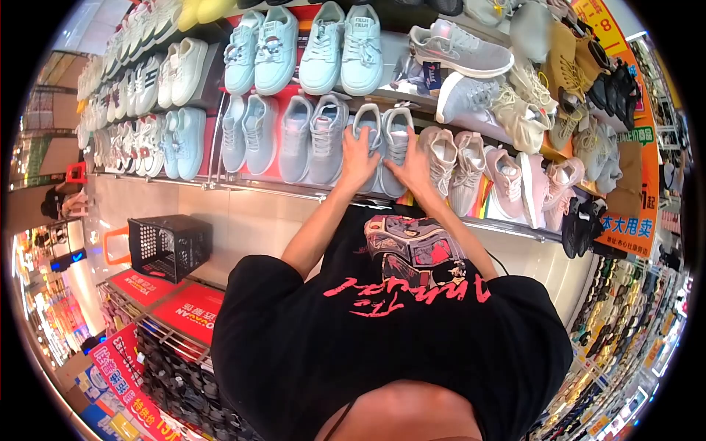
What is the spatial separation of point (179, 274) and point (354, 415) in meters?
1.503

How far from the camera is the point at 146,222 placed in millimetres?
1027

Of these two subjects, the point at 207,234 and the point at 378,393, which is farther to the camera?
the point at 207,234

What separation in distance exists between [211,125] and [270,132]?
24.0 cm

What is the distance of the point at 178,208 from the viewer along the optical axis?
1.498 meters

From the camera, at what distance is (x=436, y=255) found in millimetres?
324

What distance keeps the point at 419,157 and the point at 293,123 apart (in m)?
0.317

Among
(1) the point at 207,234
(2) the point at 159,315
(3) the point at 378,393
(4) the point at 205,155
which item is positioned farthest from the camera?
(1) the point at 207,234

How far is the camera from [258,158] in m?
0.574

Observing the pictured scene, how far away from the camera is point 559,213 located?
544 millimetres

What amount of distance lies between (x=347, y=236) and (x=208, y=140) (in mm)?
584

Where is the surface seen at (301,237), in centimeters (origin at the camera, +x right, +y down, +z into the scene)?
(-10.5, 3.3, 43.6)

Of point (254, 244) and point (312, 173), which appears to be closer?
point (312, 173)

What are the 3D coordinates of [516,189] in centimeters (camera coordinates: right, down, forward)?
(46.6, -8.7, 52.7)

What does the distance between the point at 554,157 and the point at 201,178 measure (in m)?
1.185

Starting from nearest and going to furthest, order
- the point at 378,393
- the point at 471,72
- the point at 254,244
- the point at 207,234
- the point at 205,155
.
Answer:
the point at 378,393, the point at 471,72, the point at 205,155, the point at 207,234, the point at 254,244

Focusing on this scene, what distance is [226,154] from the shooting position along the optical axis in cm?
56.6

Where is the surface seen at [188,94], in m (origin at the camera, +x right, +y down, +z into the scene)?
(-0.492, -0.373, 0.455)

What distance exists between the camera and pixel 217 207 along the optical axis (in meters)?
1.492

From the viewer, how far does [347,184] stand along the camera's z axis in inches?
18.55

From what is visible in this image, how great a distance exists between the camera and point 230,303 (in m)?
0.255

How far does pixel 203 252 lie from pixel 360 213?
1.451m

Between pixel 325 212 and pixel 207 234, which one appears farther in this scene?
pixel 207 234
